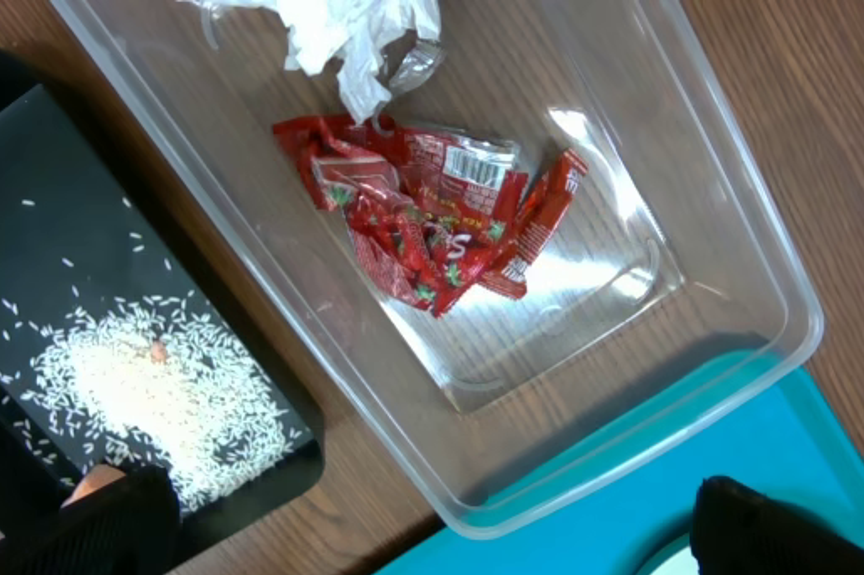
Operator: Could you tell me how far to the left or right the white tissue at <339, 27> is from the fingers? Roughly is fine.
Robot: 4 cm to the left.
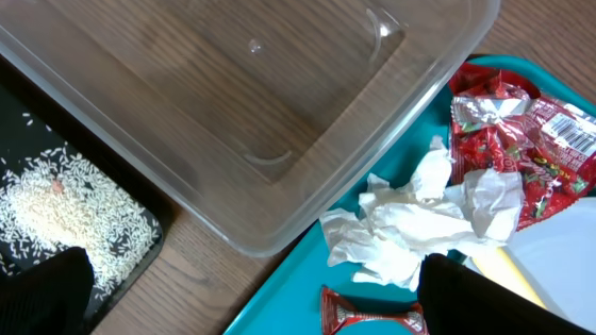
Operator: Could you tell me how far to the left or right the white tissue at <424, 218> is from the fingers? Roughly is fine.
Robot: 11 cm to the right.
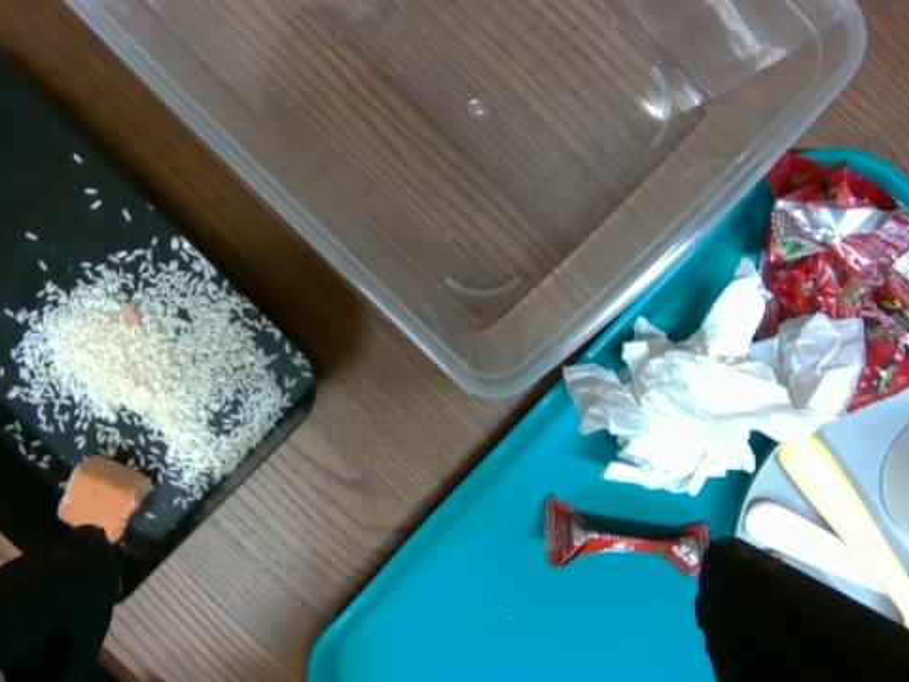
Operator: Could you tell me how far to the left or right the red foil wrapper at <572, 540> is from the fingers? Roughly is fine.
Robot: 8 cm to the right.
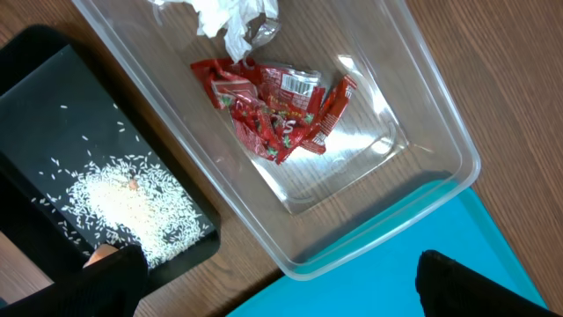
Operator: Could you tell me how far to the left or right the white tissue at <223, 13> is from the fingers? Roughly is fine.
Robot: 5 cm to the left.
